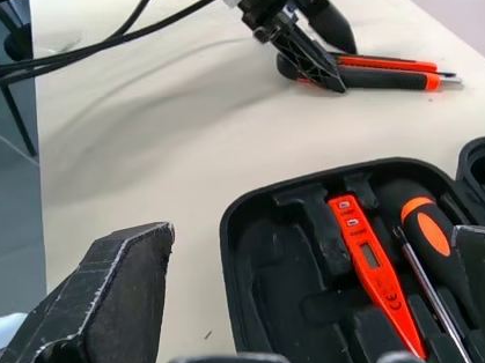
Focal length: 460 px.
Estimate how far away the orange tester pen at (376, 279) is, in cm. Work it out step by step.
True span ≈ 1.9 cm
Edges: (363, 286), (395, 269)
Span in the image = sqrt((395 - 363)^2 + (286 - 269)^2) = 36 px
Depth = focal length * true span / span in the image = 460 * 1.9 / 36 = 24.3 cm
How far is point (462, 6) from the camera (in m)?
0.488
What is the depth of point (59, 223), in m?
0.293
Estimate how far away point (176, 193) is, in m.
0.309
